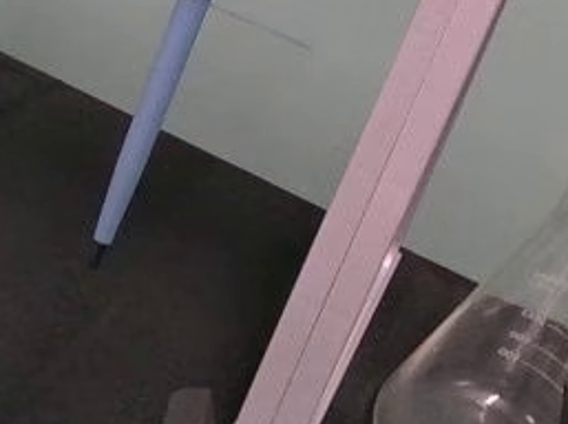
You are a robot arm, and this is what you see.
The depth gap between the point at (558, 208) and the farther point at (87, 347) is 2 inches.
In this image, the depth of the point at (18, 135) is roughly 17 inches.
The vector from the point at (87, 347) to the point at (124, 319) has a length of 1 inch.
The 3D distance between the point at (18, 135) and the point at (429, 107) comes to 10 inches.
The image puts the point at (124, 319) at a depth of 14 inches.
